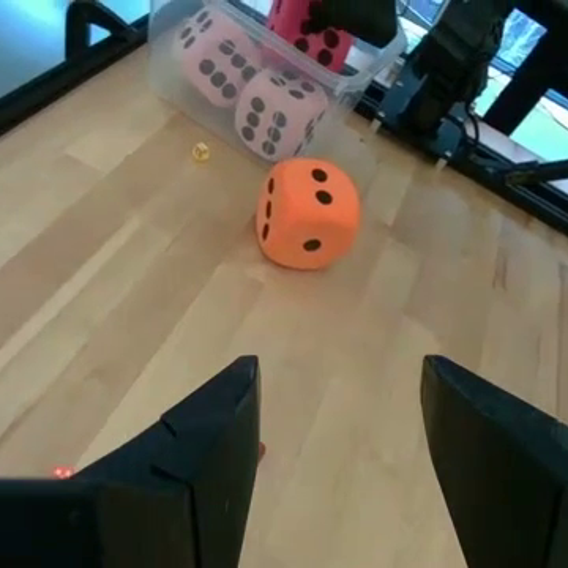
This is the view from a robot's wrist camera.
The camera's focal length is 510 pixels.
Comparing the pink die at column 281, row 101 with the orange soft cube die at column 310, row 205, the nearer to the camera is the orange soft cube die.
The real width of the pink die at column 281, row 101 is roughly 87 millimeters.
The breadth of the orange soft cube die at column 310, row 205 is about 97 millimeters.
